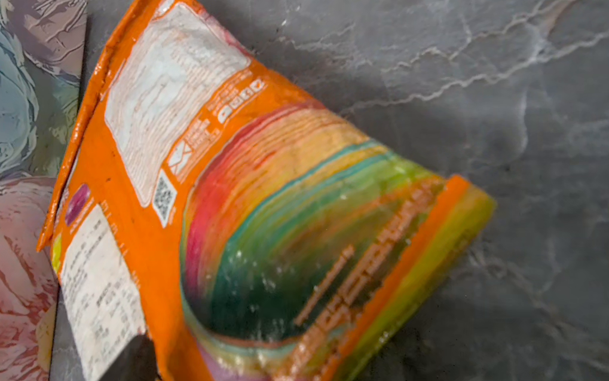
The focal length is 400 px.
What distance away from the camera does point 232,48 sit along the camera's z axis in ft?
0.414

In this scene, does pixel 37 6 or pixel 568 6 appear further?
pixel 37 6

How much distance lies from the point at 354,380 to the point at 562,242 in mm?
48

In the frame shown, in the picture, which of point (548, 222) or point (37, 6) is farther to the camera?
point (37, 6)

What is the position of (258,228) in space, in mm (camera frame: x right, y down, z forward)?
(-11, 8, 95)

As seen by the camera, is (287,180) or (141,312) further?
(141,312)

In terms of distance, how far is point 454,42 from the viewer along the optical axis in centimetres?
10.2

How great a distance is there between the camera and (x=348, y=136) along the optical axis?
0.094 metres

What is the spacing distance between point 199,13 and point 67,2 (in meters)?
0.133

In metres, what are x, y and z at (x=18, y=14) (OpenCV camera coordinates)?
(-0.155, -0.089, 0.193)

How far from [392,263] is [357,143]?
2.5 centimetres

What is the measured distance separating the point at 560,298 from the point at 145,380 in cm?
8.7

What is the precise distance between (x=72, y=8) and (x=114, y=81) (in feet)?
0.342

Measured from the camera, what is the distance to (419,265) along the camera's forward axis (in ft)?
0.270

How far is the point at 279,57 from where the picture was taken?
0.445ft

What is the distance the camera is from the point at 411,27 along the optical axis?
109 millimetres

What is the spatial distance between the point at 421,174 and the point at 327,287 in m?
0.029

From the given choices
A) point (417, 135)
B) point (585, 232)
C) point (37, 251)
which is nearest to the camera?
point (585, 232)

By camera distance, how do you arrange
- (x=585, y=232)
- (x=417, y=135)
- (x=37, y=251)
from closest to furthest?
(x=585, y=232), (x=417, y=135), (x=37, y=251)

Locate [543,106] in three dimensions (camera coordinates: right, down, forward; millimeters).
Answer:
(50, -18, 91)

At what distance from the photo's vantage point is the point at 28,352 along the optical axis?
0.645 feet

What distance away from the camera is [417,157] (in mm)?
106

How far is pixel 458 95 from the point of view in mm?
101
